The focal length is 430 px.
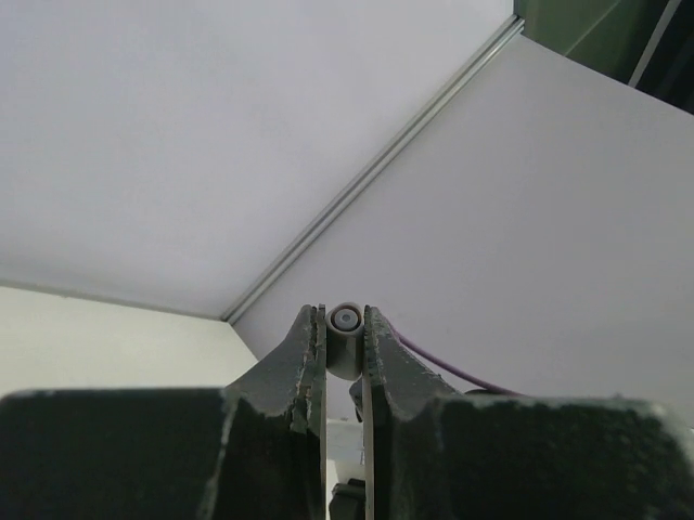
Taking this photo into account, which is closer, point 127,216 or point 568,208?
point 127,216

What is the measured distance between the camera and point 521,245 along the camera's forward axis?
0.817m

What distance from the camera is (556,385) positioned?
29.10 inches

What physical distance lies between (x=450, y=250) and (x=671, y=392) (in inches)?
17.10

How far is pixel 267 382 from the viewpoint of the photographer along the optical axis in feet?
0.265

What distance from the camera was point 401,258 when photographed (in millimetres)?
894

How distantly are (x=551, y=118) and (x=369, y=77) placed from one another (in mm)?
391

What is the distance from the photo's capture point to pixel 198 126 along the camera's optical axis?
57.5 cm

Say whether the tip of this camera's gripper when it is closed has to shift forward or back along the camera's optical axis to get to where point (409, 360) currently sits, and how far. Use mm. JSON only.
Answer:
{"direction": "back", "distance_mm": 55}

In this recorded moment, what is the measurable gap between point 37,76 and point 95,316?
325 mm

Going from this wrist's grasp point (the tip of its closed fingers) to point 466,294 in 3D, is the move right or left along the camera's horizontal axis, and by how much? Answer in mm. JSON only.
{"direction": "right", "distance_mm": 233}

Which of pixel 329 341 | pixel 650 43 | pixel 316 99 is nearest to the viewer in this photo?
pixel 329 341

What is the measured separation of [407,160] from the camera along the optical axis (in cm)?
94.2

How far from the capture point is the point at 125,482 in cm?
3.0

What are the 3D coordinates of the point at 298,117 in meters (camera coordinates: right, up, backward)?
(-0.080, 0.241, -0.697)

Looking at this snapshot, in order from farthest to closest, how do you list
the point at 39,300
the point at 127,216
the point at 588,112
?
the point at 588,112 → the point at 127,216 → the point at 39,300

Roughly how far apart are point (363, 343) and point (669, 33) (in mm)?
3117

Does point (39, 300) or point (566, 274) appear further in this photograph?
point (566, 274)

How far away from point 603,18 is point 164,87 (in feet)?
6.908

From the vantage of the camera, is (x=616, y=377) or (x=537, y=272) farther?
(x=537, y=272)

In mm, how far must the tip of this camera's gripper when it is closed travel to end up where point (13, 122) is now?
456

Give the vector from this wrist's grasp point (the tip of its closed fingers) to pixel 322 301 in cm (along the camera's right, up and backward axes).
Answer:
(-5.5, -6.4, -78.2)

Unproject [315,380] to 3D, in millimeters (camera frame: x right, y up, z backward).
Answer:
(-7, -24, -86)

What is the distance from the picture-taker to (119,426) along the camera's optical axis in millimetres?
33

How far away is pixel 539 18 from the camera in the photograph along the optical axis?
1566 millimetres

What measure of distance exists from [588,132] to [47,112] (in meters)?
0.879

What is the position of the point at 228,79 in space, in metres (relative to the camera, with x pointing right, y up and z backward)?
(-0.157, 0.244, -0.557)
